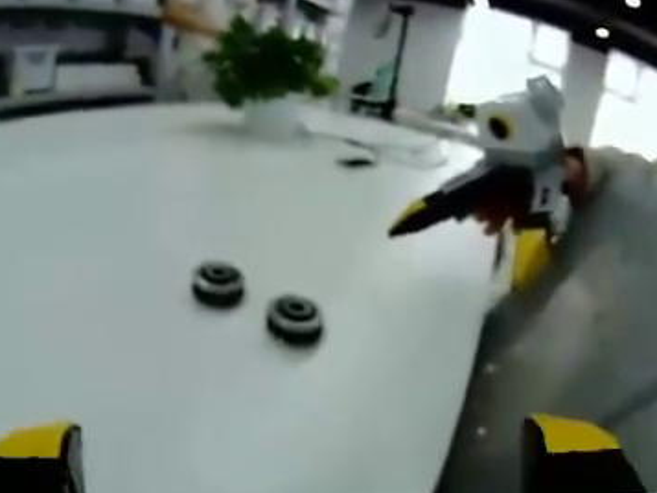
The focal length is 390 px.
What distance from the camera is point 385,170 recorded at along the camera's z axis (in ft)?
2.901

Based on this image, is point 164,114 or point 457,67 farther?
point 457,67

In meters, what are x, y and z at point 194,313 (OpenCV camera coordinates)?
(-0.101, 0.051, 0.280)

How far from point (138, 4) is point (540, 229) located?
2533 mm

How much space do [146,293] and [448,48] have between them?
219.09 inches

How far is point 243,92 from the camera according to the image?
0.897 m

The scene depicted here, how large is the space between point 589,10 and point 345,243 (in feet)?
16.058

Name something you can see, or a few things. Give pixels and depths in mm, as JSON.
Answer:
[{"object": "green leafy potted plant", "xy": [267, 68], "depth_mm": 855}]

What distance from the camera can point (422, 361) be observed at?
0.942 ft

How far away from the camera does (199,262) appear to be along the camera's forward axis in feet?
1.148

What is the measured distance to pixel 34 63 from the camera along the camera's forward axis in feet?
5.287

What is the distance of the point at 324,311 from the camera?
1.057ft

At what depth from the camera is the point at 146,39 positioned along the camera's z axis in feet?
8.094

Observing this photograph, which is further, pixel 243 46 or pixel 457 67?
pixel 457 67

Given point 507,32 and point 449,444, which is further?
point 507,32

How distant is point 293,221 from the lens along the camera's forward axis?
1.585ft

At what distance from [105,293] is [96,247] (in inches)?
3.18

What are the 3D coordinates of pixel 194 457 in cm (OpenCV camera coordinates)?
(-6.7, 10.9, 17.2)
